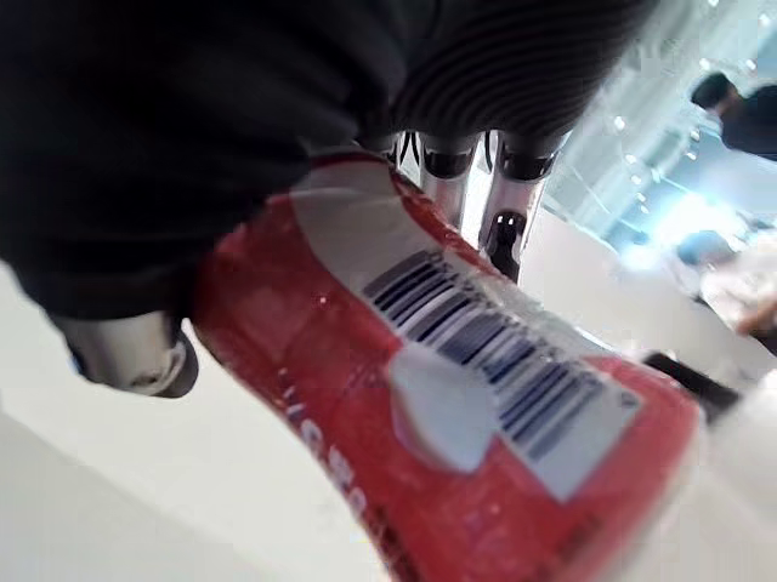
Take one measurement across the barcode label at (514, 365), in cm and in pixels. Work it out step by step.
Real span ≈ 5.0 cm
Edges: (407, 258), (604, 455)
Span in the image = √((604 - 407)² + (455 - 258)²) = 279 px
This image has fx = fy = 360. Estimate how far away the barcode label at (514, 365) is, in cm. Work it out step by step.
Distance = focal length × real span / span in the image = 360 × 5.0 / 279 = 6.5 cm
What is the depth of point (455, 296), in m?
0.08
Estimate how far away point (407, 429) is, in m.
0.07
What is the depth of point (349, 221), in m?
0.08
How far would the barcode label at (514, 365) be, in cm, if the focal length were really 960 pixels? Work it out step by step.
Distance = focal length × real span / span in the image = 960 × 5.0 / 279 = 17.2 cm
